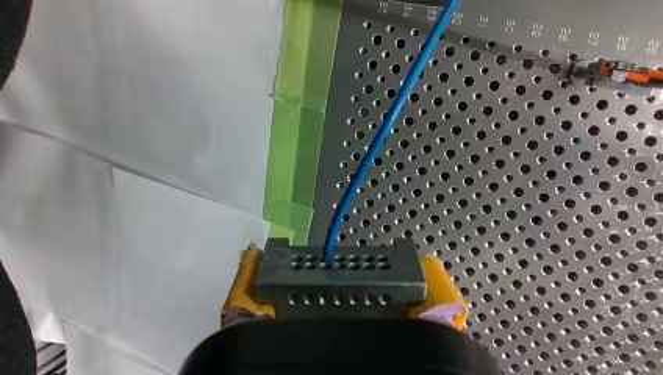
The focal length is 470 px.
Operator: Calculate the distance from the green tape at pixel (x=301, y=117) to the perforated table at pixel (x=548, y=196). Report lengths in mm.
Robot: 221
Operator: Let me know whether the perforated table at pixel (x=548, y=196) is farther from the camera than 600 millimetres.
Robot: No
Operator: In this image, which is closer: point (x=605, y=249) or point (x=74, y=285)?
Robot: point (x=605, y=249)
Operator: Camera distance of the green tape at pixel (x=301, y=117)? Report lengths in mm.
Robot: 429
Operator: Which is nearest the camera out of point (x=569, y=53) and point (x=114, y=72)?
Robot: point (x=569, y=53)
